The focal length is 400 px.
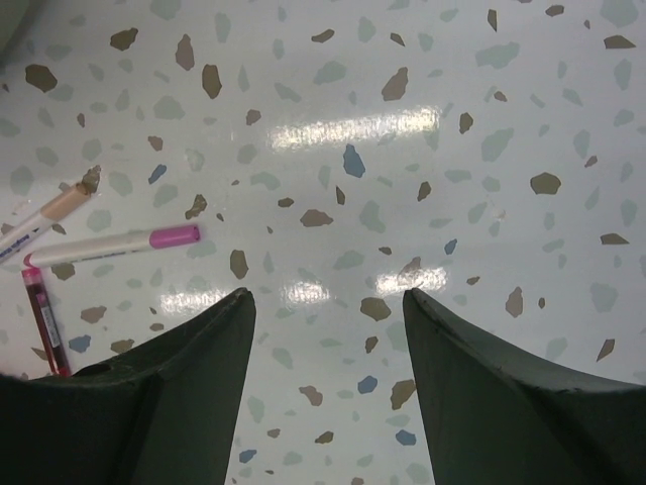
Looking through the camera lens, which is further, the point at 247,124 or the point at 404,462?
the point at 404,462

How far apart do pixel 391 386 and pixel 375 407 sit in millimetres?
20

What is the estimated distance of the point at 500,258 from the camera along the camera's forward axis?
263 mm

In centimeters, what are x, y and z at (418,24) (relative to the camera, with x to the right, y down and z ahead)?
(5.3, -13.6, 23.9)

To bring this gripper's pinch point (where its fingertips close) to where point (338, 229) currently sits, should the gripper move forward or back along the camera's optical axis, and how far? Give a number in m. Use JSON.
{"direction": "forward", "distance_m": 0.116}

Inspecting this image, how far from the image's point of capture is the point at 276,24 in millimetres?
243

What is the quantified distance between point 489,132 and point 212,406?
0.747 feet

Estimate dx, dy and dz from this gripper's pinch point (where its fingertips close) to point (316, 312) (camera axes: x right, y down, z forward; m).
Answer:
(-0.009, 0.027, 0.127)

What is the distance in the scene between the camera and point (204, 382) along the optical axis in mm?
92

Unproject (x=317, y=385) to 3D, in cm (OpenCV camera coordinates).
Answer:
(-1.0, 9.9, 28.7)

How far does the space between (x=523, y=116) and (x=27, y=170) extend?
1.078 feet

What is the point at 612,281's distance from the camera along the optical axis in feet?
0.862

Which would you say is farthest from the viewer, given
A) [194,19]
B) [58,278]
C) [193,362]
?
[58,278]

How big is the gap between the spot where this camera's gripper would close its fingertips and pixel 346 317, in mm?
131

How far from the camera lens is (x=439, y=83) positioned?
0.245 metres

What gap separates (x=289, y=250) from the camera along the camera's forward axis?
0.883 ft

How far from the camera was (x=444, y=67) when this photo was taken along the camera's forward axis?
9.55 inches

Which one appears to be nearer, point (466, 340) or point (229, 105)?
point (466, 340)

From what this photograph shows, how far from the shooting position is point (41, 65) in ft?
0.832

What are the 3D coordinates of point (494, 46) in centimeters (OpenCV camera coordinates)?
(9.9, -12.3, 23.9)

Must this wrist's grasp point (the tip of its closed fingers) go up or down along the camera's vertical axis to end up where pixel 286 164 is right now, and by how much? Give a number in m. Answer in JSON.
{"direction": "up", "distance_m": 0.073}

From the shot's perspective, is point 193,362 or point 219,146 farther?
point 219,146

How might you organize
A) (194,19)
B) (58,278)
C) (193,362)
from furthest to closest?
(58,278)
(194,19)
(193,362)

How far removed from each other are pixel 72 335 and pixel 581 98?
1.253ft

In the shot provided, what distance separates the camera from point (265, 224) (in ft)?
0.875

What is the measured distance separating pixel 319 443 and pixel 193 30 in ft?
0.971

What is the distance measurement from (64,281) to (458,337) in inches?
11.39
